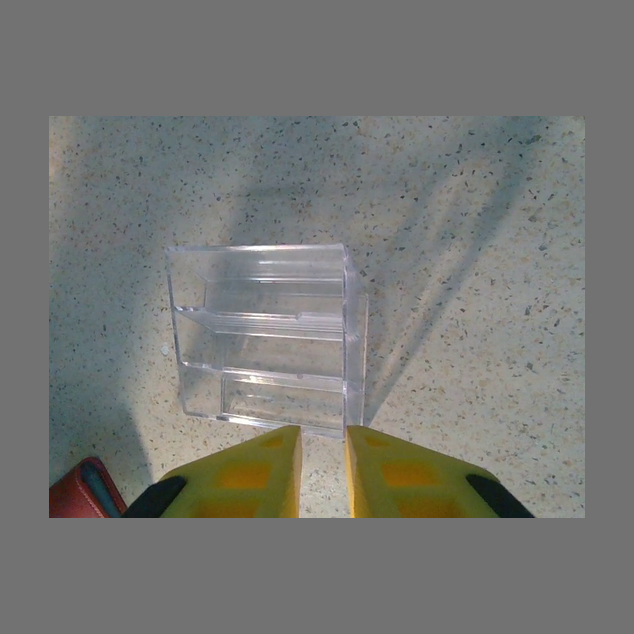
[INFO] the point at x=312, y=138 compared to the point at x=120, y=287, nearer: The point at x=312, y=138
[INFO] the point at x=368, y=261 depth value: 211 mm
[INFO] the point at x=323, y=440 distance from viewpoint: 224 mm
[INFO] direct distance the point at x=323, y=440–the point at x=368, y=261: 124 mm
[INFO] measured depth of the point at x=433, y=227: 199 mm
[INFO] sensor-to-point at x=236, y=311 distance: 239 mm
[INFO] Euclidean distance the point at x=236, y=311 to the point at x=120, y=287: 110 mm
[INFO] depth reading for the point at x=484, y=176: 190 mm
